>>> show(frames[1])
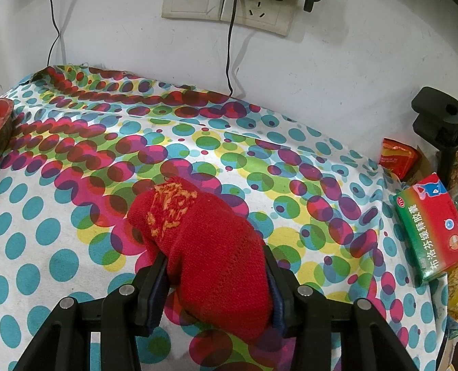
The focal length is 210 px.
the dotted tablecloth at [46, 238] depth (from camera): 10.6 cm.
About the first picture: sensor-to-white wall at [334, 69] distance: 21.4 cm.
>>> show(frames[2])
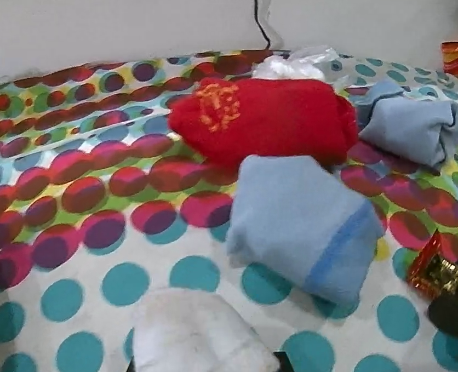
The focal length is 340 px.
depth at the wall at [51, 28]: 27.5 cm.
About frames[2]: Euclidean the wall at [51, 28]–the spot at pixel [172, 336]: 31.9 cm.
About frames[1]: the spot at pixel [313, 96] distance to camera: 25.0 cm.
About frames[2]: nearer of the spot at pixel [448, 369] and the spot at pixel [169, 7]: The spot at pixel [448, 369].
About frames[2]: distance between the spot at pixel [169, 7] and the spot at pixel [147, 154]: 17.1 cm.
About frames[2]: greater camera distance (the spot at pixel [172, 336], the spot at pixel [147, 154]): The spot at pixel [147, 154].
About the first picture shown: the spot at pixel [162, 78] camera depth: 28.3 cm.
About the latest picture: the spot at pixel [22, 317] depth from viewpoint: 13.8 cm.
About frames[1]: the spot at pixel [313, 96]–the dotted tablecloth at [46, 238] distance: 32.8 cm.
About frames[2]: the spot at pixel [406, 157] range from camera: 21.6 cm.
